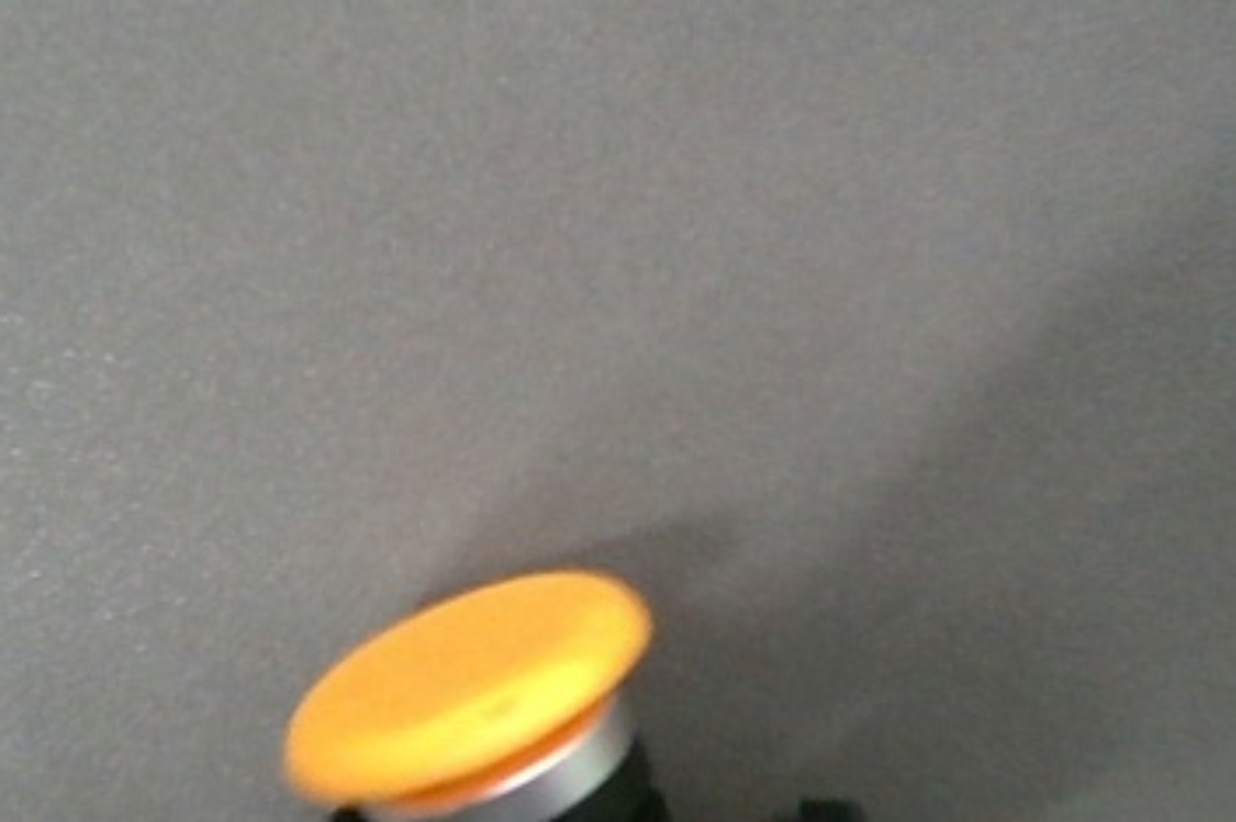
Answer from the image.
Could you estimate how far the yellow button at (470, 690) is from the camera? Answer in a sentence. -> The z-distance from the camera to the yellow button at (470, 690) is 13.3cm.
